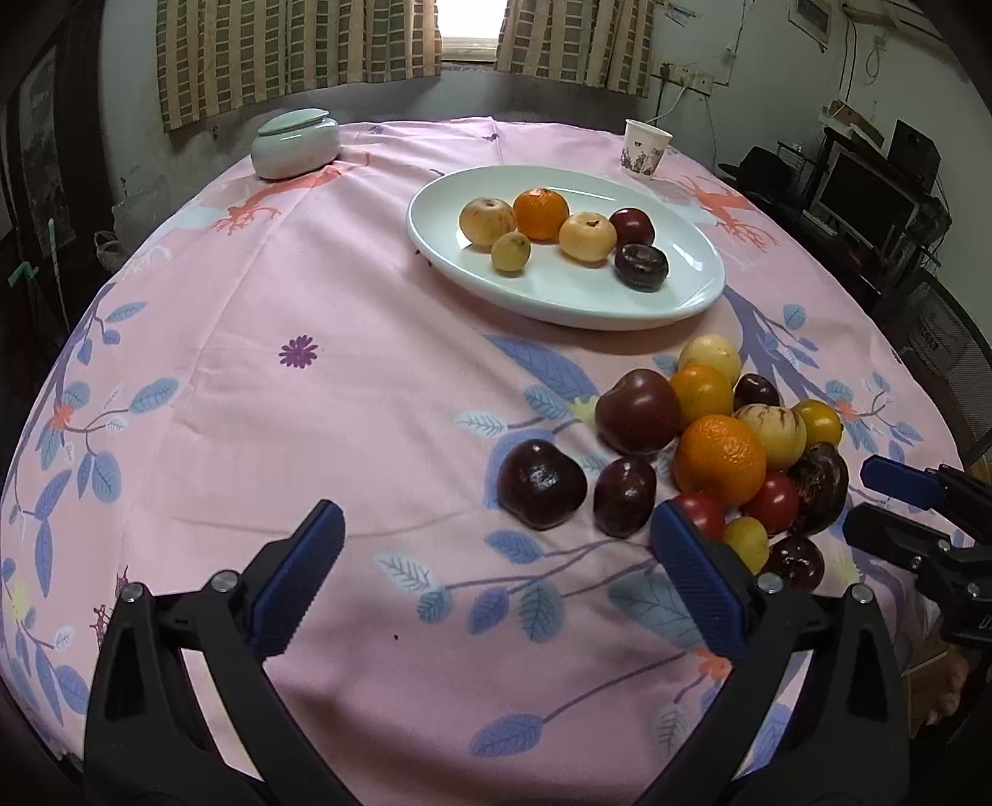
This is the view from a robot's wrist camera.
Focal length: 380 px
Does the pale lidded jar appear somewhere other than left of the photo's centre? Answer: no
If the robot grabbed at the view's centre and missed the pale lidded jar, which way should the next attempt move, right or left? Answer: left
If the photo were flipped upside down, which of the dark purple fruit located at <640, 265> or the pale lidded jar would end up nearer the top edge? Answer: the dark purple fruit
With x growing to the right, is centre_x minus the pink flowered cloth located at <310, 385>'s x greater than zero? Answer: yes
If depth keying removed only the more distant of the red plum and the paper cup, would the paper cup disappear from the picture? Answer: yes
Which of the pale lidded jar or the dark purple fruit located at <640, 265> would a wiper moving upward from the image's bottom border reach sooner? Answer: the dark purple fruit
